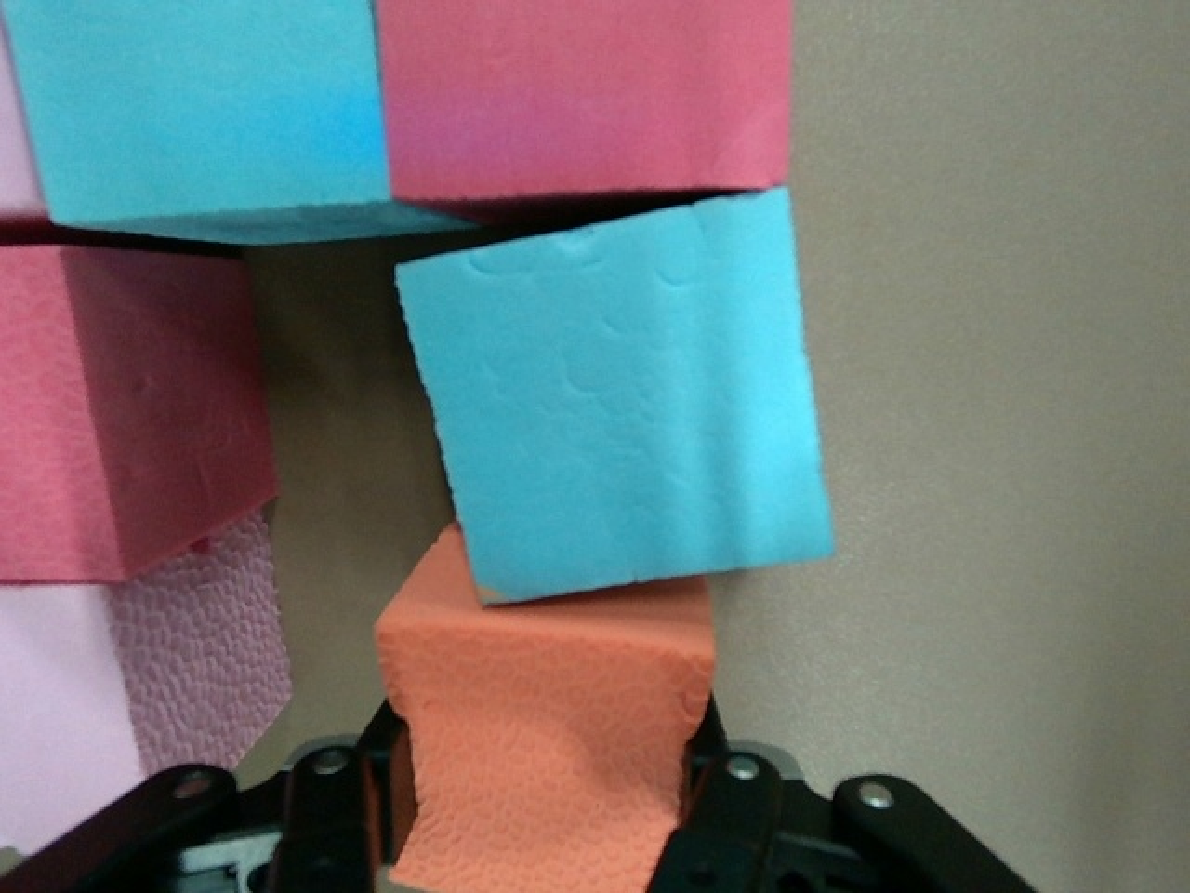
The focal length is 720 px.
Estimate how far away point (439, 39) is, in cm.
10.3
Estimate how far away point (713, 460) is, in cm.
11.4
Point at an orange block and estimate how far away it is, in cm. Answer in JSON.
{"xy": [555, 711], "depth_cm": 12.9}
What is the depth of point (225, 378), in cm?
16.3
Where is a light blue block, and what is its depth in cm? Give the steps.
Position in the image: (618, 367)
Edge pixels: (438, 425), (810, 372)
Apparent span = √((810 - 438)² + (425 - 372)²) = 376 px
True span ≈ 5.9 cm
Depth = focal length × true span / apparent span = 720 × 5.9 / 376 = 11.3 cm
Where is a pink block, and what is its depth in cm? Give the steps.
Position in the image: (134, 445)
Edge pixels: (137, 252), (137, 572)
Apparent span = 572 - 252 = 320 px
True span ≈ 6.0 cm
Depth = focal length × true span / apparent span = 720 × 6.0 / 320 = 13.5 cm
